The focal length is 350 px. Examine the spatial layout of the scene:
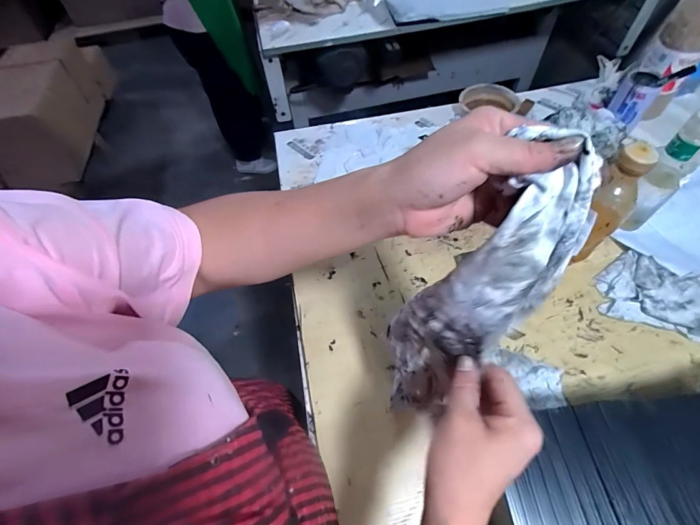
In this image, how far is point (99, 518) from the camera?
0.504 feet

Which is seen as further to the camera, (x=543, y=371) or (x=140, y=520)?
(x=543, y=371)

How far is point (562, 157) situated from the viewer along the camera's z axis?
0.200 meters

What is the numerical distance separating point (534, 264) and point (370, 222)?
4.38 inches

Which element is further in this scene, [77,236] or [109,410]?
[77,236]

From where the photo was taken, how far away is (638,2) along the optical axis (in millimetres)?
1180

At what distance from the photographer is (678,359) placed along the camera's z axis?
493mm

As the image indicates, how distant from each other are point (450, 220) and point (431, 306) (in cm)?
8.4

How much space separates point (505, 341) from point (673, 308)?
0.240 meters

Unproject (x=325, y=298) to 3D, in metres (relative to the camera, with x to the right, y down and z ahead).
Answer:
(-0.040, 0.058, 0.570)

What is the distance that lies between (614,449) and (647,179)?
431 mm

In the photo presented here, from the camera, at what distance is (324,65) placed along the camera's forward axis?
1.224 m

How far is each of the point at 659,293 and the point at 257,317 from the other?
125.7 cm

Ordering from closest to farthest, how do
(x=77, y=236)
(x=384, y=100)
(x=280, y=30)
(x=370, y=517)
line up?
1. (x=77, y=236)
2. (x=370, y=517)
3. (x=280, y=30)
4. (x=384, y=100)

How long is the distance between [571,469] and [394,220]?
285 millimetres

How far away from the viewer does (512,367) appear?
0.475m

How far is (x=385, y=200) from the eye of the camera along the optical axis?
0.239 m

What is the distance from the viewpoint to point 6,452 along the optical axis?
148 mm

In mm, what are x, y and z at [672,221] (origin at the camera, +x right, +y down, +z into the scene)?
(561, -71, 611)

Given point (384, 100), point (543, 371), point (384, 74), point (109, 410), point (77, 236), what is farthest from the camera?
point (384, 100)

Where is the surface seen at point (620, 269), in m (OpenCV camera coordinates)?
(0.425, 0.010, 0.551)

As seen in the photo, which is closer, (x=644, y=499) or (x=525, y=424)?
(x=525, y=424)

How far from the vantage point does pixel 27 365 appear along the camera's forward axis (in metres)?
0.168
